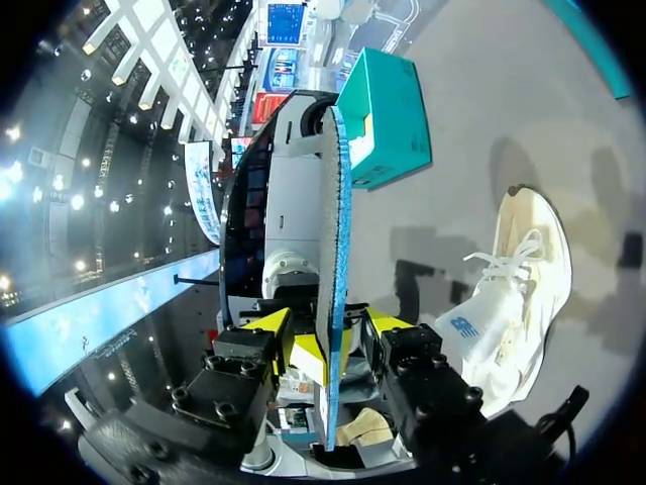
depth reading for point column 422, row 161	0.4 m
point column 222, row 231-to-point column 220, row 125 depth gap	3.8 m
distance between point column 209, row 198 and point column 258, row 375	6.8 m
